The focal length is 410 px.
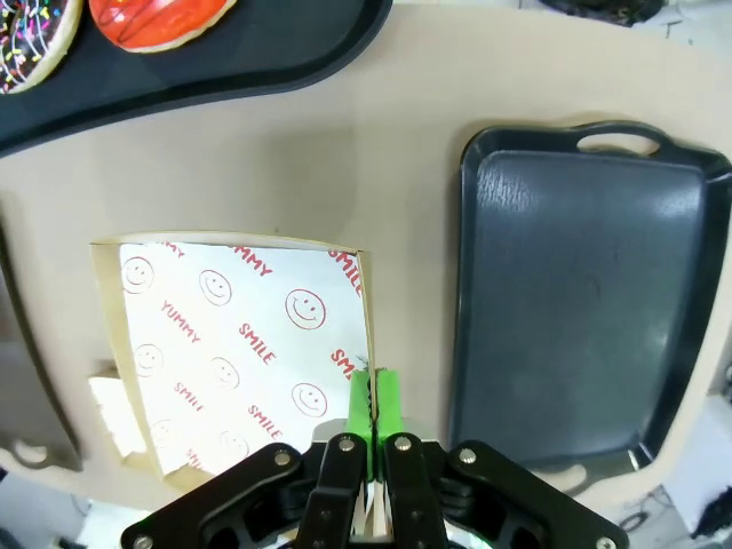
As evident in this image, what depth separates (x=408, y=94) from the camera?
296 mm

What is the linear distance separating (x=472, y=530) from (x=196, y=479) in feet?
0.504

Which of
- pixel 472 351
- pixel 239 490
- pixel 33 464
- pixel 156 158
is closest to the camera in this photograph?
pixel 239 490

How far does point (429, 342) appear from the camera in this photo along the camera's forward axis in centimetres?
37.5

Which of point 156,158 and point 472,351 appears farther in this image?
point 472,351

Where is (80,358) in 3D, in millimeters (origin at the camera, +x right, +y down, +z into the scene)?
(-334, 87, 397)

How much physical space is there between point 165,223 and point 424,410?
306 millimetres

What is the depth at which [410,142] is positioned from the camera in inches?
12.20

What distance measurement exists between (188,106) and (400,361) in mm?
295

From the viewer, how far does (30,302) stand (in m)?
0.372

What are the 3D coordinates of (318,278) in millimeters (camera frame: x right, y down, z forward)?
(-17, -2, 145)

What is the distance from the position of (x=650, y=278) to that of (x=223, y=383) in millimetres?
383

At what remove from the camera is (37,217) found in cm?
33.5

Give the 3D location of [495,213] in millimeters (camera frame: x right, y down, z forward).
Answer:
(105, -58, 324)

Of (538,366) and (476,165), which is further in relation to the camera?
(538,366)

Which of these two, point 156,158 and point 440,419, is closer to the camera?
point 156,158

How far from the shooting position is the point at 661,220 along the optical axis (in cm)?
31.9

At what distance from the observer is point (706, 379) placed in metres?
0.395

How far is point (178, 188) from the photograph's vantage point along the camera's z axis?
12.81 inches

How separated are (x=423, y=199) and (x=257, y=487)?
0.904 ft

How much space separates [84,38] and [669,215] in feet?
1.878

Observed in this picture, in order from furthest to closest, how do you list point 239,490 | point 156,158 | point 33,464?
point 33,464
point 156,158
point 239,490

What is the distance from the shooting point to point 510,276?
0.343m
